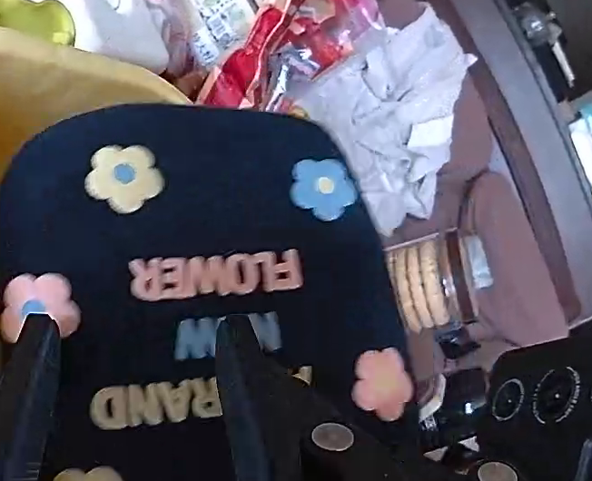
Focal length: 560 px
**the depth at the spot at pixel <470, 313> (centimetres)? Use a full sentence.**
The distance from the camera to the spot at pixel <470, 313> is 53.9 centimetres.

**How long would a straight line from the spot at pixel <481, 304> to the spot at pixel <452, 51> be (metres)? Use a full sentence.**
The spot at pixel <481, 304> and the spot at pixel <452, 51> are 0.733 metres apart.

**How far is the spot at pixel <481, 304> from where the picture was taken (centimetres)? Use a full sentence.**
In this image, the depth of the spot at pixel <481, 304> is roughly 161.4 centimetres.

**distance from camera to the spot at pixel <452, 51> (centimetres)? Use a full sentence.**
The z-distance from the camera to the spot at pixel <452, 51> is 155.8 centimetres.

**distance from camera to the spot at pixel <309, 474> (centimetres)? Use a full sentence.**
The depth of the spot at pixel <309, 474> is 8.0 centimetres.

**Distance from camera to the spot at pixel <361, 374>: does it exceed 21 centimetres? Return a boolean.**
false

